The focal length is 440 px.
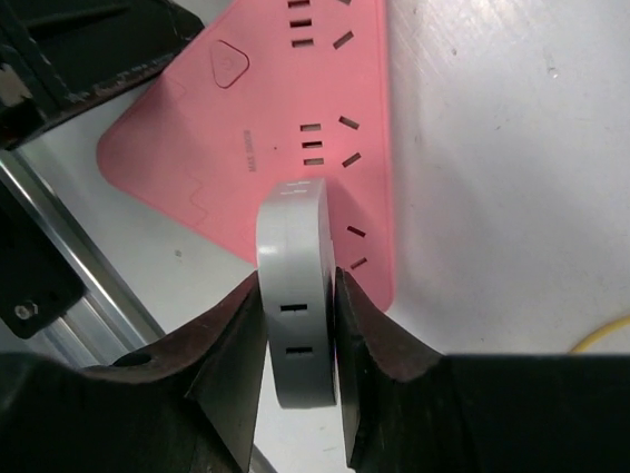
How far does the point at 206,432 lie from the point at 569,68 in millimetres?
170

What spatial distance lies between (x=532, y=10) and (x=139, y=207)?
0.674ft

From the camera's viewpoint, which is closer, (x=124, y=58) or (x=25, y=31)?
(x=25, y=31)

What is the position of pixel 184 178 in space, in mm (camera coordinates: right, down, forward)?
(-51, -23, 170)

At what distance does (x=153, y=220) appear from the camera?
0.24 metres

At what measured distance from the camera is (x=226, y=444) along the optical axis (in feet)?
0.27

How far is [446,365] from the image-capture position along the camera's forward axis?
3.4cm

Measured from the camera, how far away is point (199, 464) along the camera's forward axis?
0.07 metres

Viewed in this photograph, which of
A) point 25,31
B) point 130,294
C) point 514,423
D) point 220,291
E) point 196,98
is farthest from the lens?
point 130,294

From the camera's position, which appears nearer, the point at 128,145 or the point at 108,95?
the point at 108,95

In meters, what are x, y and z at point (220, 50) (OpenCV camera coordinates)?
(-0.033, -0.066, 0.152)

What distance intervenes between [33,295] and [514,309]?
27.8 cm

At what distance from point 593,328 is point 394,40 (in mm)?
150

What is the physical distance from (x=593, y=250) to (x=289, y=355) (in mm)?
135

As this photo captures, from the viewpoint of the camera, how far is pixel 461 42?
16.6 cm

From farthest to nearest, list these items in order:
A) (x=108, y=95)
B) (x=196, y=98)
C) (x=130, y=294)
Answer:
(x=130, y=294)
(x=196, y=98)
(x=108, y=95)

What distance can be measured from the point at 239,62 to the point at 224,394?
116 mm

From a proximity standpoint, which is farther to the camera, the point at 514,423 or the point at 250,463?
the point at 250,463

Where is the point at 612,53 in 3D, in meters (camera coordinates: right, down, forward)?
(0.107, -0.065, 0.153)

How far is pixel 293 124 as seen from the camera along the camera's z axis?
0.16 meters

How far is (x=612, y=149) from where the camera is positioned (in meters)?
0.16

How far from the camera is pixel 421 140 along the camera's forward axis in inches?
7.21

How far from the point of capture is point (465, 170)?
0.597 feet
